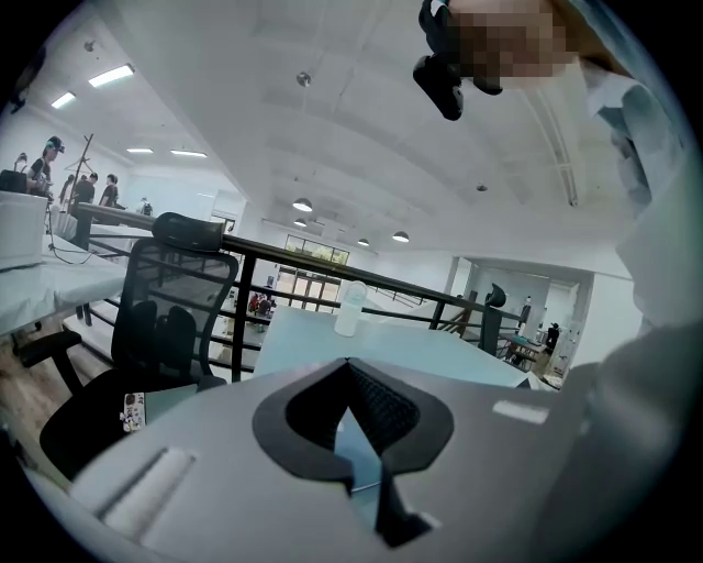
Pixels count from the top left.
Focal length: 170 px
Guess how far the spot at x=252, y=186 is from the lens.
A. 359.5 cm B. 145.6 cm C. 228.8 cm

A

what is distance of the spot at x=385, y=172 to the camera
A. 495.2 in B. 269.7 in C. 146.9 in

C

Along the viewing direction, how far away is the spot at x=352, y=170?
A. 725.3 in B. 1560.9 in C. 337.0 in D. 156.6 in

D

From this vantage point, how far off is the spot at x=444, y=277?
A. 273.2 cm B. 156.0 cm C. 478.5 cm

C

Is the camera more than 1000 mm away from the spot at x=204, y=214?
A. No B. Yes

B

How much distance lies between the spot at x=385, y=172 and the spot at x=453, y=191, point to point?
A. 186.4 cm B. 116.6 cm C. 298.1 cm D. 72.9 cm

A

